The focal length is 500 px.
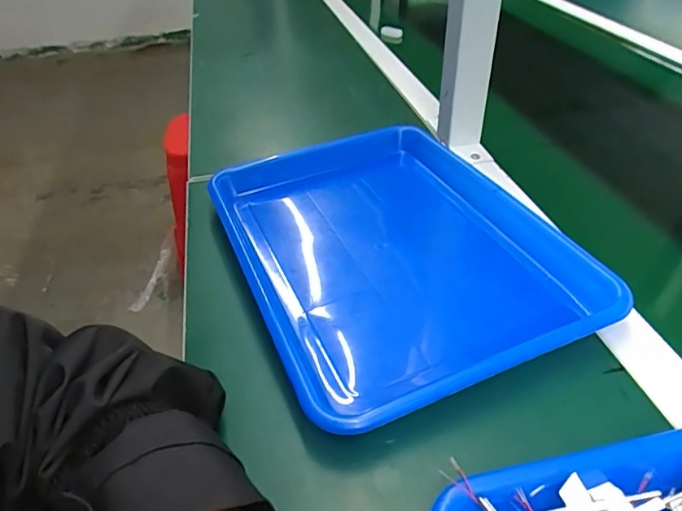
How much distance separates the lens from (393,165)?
1.862 ft

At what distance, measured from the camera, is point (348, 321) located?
387 mm

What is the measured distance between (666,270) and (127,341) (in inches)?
35.10

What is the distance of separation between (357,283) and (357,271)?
0.015 meters

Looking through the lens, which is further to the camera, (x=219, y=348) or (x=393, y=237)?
(x=393, y=237)

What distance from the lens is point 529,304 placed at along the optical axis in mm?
396

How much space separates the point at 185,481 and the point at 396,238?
1.047 feet

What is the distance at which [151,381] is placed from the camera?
28.0 cm

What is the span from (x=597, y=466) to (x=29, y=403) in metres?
0.293

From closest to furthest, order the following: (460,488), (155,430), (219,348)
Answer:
(155,430) < (460,488) < (219,348)

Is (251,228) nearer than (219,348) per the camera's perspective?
No

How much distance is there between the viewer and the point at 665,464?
26.9cm

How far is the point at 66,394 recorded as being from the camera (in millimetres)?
250

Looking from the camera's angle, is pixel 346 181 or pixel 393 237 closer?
pixel 393 237

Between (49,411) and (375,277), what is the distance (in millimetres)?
253

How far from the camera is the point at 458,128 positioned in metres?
0.582

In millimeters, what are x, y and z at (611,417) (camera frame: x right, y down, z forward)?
(180, 108, 333)

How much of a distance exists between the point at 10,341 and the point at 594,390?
1.150ft

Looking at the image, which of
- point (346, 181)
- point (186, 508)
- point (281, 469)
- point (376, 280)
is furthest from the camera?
point (346, 181)

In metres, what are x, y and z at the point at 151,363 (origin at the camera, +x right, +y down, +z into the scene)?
(-0.110, 0.063, 0.291)

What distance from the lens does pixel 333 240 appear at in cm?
46.2

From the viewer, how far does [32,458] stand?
239 mm

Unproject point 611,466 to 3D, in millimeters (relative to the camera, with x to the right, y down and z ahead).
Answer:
(145, 113, 267)
